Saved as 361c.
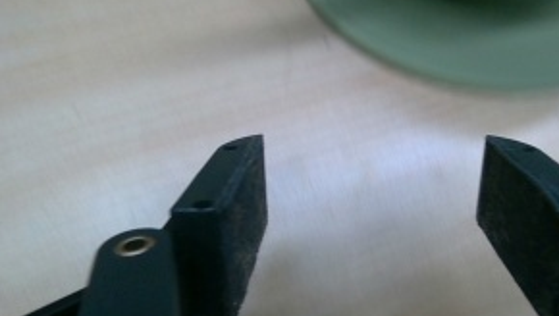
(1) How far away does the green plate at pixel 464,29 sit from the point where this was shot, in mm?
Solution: about 151 millimetres
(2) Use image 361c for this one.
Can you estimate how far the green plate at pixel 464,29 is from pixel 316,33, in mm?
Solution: about 56 millimetres
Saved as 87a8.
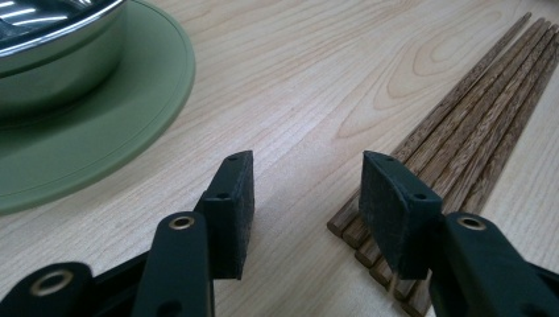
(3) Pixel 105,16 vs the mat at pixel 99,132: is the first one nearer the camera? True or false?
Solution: true
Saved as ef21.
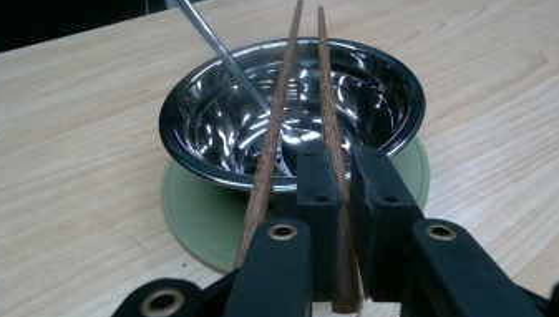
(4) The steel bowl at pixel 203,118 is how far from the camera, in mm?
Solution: about 214 millimetres
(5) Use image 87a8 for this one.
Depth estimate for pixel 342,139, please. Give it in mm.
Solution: about 140 millimetres
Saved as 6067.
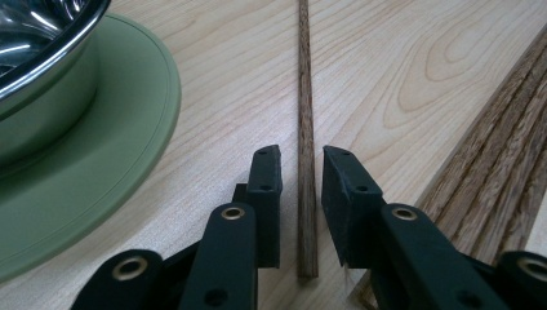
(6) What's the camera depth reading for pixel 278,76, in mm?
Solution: about 148 millimetres
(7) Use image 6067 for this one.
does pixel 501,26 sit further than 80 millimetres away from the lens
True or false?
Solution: true
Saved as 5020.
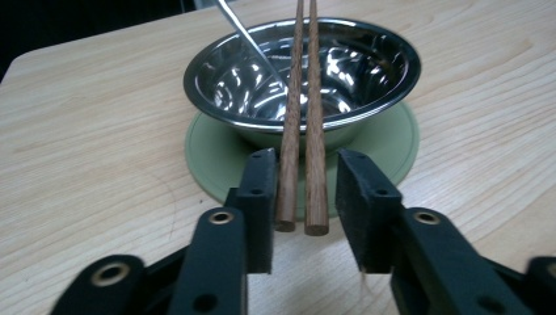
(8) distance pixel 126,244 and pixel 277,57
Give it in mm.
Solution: about 160 millimetres
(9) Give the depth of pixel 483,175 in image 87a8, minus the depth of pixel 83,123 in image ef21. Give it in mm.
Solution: -157 millimetres
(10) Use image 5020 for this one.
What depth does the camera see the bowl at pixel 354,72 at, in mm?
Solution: about 196 millimetres
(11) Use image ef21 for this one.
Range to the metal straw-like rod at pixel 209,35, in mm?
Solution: about 231 millimetres
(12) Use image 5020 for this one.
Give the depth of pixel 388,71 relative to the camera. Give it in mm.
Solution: about 172 millimetres
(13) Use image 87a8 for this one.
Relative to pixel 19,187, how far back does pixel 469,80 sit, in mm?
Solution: about 61 millimetres
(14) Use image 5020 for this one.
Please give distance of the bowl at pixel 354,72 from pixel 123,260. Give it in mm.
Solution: about 179 millimetres
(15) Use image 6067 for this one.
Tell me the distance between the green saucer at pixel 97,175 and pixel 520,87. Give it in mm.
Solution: about 206 millimetres
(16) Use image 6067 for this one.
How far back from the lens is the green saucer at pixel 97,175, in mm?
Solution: about 110 millimetres
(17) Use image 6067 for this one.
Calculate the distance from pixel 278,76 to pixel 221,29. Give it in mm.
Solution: about 52 millimetres
